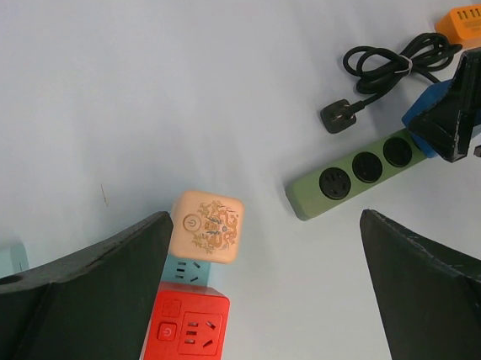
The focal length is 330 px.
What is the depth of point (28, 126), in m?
0.344
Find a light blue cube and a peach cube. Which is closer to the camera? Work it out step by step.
Light blue cube: at (183, 270), depth ~ 31.5 cm
Peach cube: at (207, 226), depth ~ 27.1 cm
Comparison: 27.1 < 31.5
Closer to the camera: peach cube
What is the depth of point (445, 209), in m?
0.414
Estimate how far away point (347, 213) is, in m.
0.391
